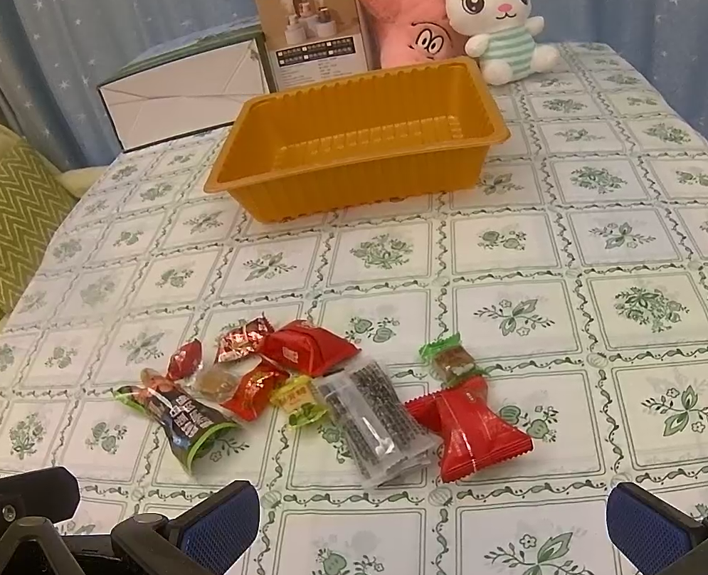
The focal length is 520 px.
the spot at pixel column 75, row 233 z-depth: 24.7 in
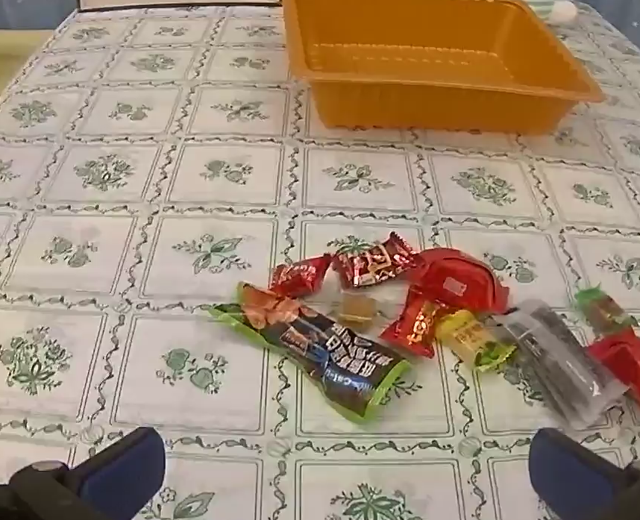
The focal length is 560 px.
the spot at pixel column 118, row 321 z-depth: 12.7 in
